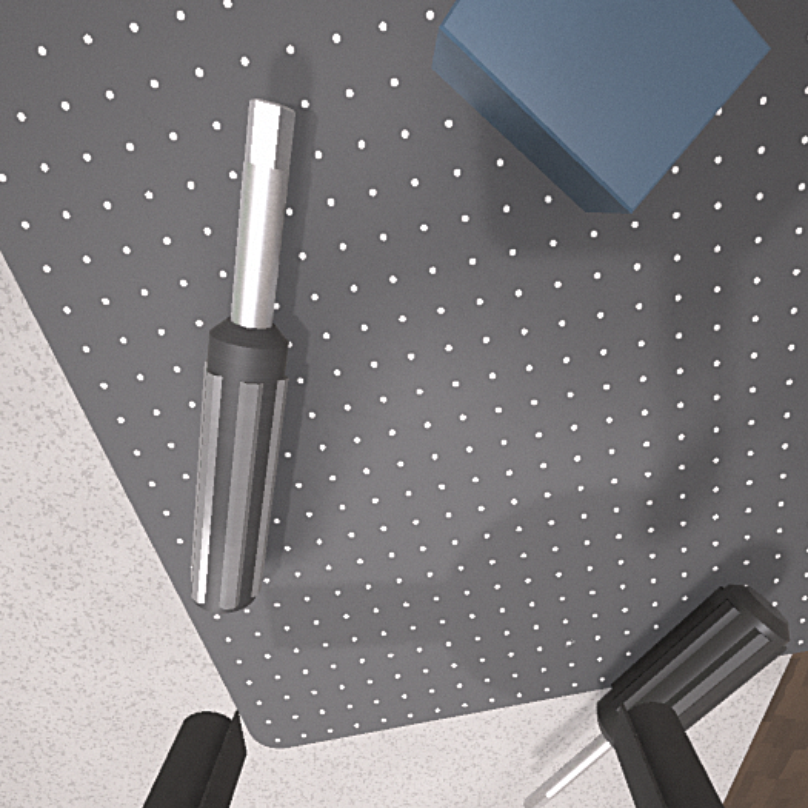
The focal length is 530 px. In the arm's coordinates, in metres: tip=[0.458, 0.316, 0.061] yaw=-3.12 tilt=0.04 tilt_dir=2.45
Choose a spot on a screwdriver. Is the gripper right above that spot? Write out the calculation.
Screwdriver: pixel (685, 671)
Where the gripper would land: (425, 610)
Error right in the picture: about 0.069 m
Error up in the picture: about -0.010 m
Picture right, in the arm's axes = (cos(yaw), sin(yaw)) = (cos(-3.12), sin(-3.12)) = (-1.000, -0.022)
Picture up, in the arm's axes = (-sin(yaw), cos(yaw)) = (0.022, -1.000)
Move = error right * picture right + error up * picture up = 0.069 * (-1.000, -0.022) + (-0.010) * (0.022, -1.000) = (-0.069, 0.008) m
New position = tip + move = (0.458, 0.316) + (-0.069, 0.008) = (0.389, 0.324) m
Length of the move = sqrt((-0.069)^2 + 0.008^2) = 0.069 m
Lined up (within 0.02 m)? 0.069 >= 0.02, so no
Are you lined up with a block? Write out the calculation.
Block: pixel (597, 83)
Where the gripper would land: (425, 610)
Error right in the picture: about 0.027 m
Error up in the picture: about 0.121 m
Picture right, in the arm's axes = (cos(yaw), sin(yaw)) = (cos(-3.12), sin(-3.12)) = (-1.000, -0.022)
Picture up, in the arm's axes = (-sin(yaw), cos(yaw)) = (0.022, -1.000)
Move = error right * picture right + error up * picture up = 0.027 * (-1.000, -0.022) + 0.121 * (0.022, -1.000) = (-0.024, -0.122) m
New position = tip + move = (0.458, 0.316) + (-0.024, -0.122) = (0.434, 0.194) m
Length of the move = sqrt((-0.024)^2 + (-0.122)^2) = 0.124 m
Lined up (within 0.02 m)? 0.124 >= 0.02, so no
